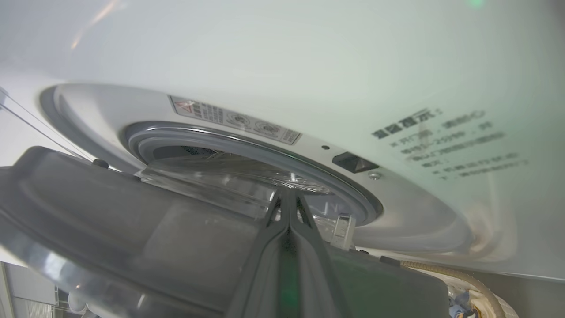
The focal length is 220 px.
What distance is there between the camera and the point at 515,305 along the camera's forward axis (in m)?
0.252

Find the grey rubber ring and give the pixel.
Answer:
[247,143]
